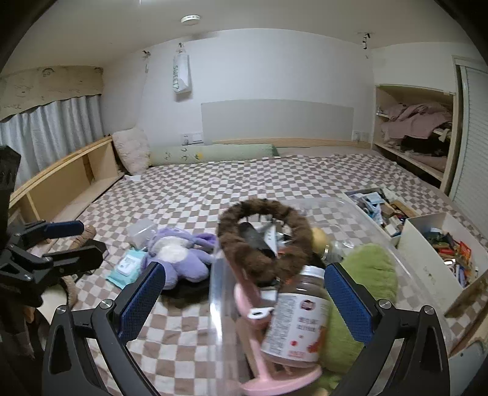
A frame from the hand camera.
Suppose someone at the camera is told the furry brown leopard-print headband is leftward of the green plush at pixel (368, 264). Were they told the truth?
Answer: yes
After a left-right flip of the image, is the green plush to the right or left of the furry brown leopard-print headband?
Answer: left
